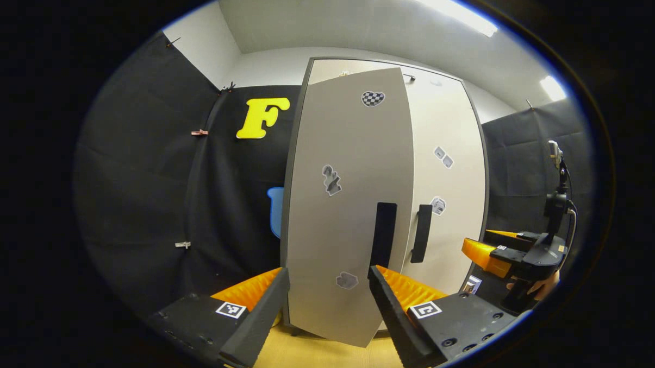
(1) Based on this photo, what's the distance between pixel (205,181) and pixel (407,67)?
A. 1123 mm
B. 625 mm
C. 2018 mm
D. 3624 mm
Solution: A
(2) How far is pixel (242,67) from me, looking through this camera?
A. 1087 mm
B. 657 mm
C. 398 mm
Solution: A
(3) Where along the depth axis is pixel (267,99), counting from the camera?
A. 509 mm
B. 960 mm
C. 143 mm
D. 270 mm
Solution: B
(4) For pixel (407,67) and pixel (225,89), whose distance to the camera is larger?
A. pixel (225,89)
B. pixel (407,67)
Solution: A
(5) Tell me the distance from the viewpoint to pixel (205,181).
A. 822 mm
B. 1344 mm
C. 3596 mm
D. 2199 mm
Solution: A
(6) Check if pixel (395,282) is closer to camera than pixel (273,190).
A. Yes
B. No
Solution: A
